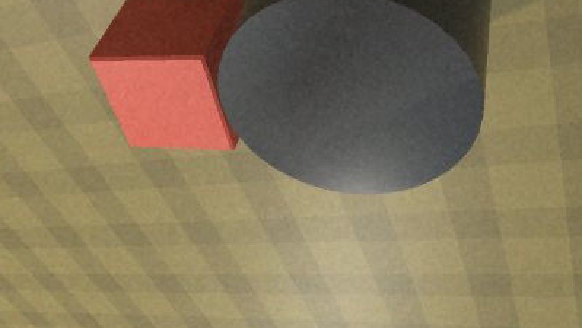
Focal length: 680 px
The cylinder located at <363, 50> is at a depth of 111 mm.
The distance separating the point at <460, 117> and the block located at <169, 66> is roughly 62 mm.
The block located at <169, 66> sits 145 mm from the camera.
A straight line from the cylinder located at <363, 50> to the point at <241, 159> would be 99 mm long.
